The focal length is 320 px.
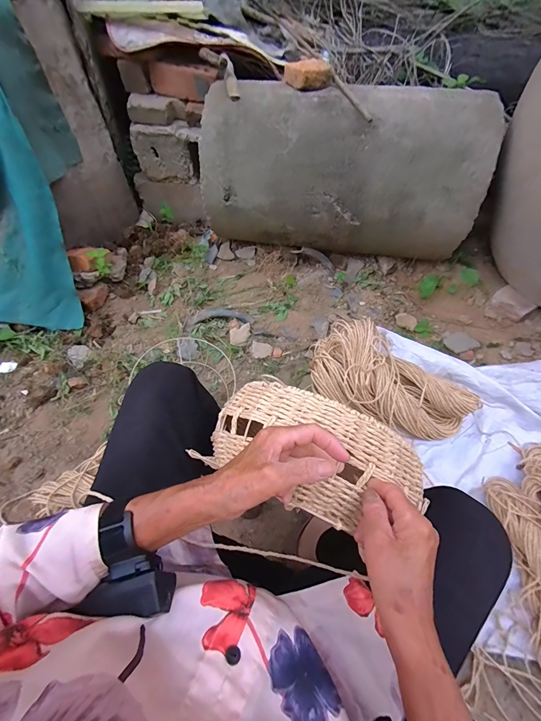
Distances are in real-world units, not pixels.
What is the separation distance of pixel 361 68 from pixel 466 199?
84.0 centimetres

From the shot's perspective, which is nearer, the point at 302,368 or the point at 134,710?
the point at 134,710

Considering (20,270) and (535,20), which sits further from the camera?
(535,20)

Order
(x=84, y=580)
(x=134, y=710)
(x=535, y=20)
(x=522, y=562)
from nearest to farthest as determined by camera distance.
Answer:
(x=134, y=710)
(x=84, y=580)
(x=522, y=562)
(x=535, y=20)

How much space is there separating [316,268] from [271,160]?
447 mm

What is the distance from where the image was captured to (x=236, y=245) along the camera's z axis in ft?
4.471

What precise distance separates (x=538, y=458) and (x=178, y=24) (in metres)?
1.722

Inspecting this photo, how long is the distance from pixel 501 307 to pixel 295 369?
0.792 metres

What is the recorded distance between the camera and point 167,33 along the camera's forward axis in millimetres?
1025

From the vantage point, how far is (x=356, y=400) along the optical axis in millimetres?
877

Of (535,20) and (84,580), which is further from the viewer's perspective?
(535,20)

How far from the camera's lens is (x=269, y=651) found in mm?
265

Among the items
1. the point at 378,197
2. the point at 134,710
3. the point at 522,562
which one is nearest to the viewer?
the point at 134,710

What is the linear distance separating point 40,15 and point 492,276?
1.688m

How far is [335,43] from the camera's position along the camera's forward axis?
4.183ft

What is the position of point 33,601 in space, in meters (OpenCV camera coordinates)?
(-0.195, 0.199, 0.263)

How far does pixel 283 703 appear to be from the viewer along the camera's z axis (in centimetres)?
24.5

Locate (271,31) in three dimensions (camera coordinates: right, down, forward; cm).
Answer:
(0.3, -128.4, 124.4)

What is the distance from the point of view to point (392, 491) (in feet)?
1.058

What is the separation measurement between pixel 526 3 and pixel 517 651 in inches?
88.97

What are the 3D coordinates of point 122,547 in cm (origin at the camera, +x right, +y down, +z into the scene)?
(-12.5, 15.7, 26.9)

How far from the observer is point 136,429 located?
46.4 cm

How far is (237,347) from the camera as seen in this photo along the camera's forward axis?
1086 mm
